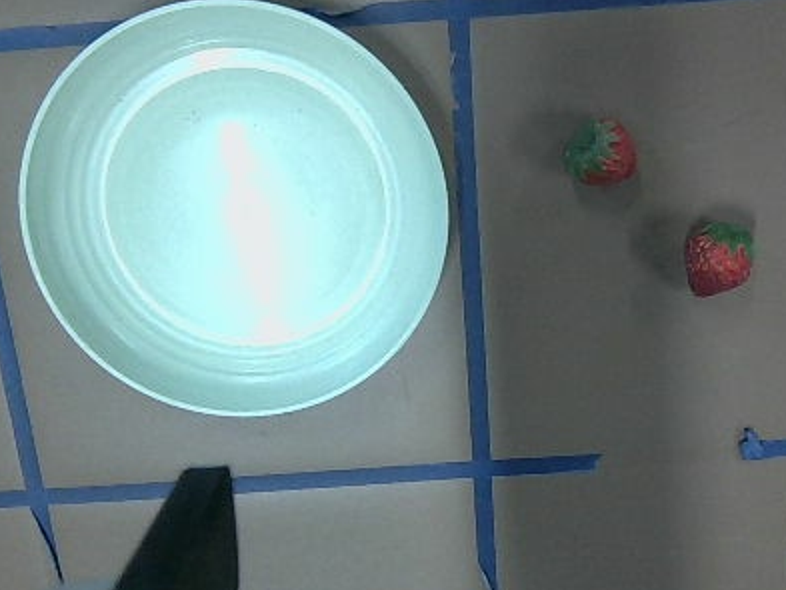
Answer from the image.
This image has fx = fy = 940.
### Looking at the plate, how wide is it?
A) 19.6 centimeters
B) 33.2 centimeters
A

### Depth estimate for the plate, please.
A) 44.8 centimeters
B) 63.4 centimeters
A

